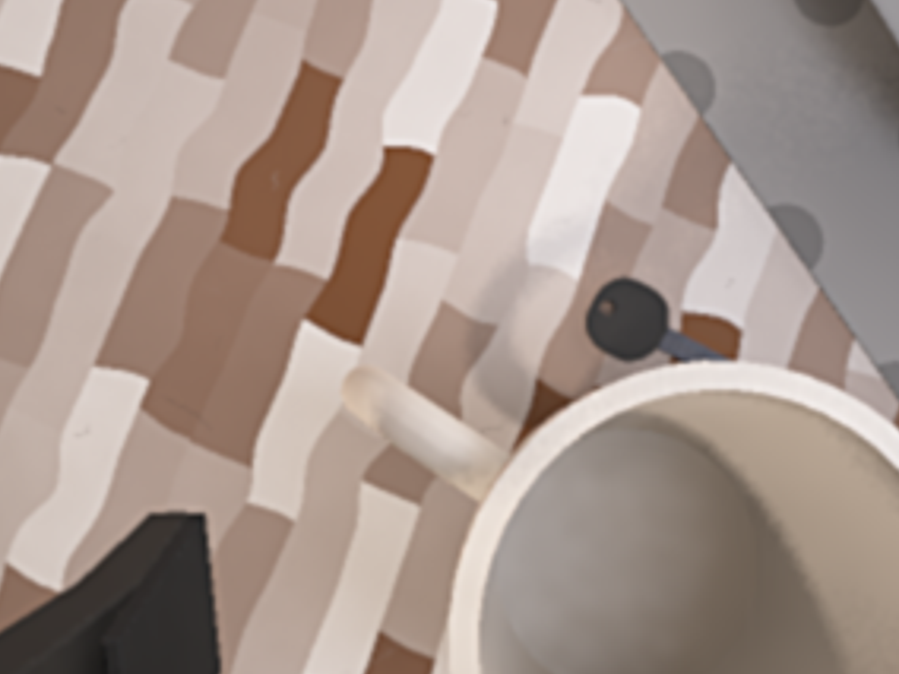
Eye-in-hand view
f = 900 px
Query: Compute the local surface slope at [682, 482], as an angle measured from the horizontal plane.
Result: 0 degrees
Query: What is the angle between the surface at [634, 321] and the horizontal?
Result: 0 degrees
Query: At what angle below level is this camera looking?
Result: 84 degrees
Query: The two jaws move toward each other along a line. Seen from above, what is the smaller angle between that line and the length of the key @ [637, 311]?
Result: 29 degrees
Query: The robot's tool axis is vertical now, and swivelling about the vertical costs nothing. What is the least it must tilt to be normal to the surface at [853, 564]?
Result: 86 degrees
